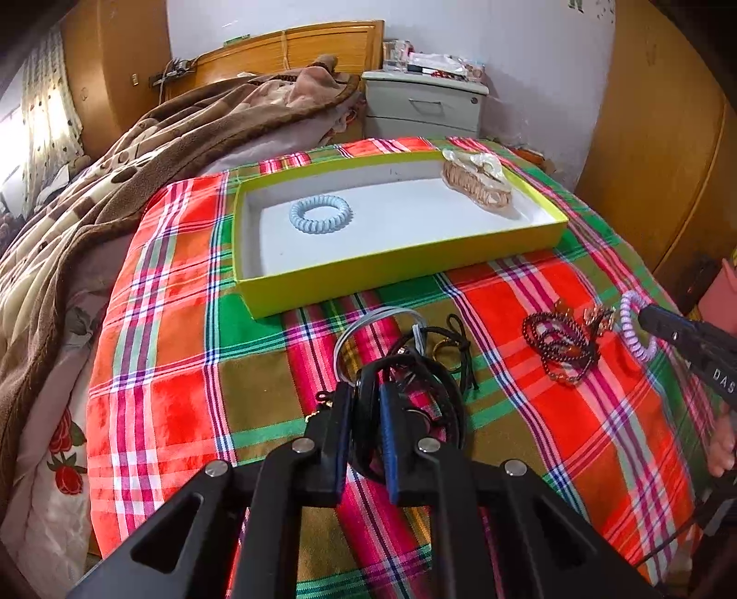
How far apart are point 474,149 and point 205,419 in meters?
0.467

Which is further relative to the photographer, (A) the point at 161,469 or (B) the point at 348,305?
(B) the point at 348,305

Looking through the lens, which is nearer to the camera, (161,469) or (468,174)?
(161,469)

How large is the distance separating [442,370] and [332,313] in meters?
0.079

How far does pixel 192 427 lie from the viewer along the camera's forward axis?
12.7cm

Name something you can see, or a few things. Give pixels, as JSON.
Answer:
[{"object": "pale blue coil hair tie", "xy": [320, 215]}, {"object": "black bracelet", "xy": [368, 391]}, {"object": "wooden headboard", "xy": [284, 51]}]

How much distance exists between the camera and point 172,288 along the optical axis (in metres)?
0.190

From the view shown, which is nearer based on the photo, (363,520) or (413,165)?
(363,520)

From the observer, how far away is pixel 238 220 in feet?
0.665

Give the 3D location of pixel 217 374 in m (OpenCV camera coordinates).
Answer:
(-0.085, 0.034, 0.147)

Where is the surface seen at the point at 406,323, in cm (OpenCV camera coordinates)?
(2.5, 0.4, 17.0)

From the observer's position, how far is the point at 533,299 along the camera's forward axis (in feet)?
0.605

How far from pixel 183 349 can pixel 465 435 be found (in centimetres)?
17.4

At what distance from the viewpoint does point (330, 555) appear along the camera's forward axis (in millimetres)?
93

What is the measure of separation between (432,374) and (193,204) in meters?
0.299

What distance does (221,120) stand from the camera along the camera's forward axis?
0.445 m

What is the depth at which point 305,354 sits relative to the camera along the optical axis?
15.7cm

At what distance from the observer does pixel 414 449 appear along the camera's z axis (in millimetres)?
74
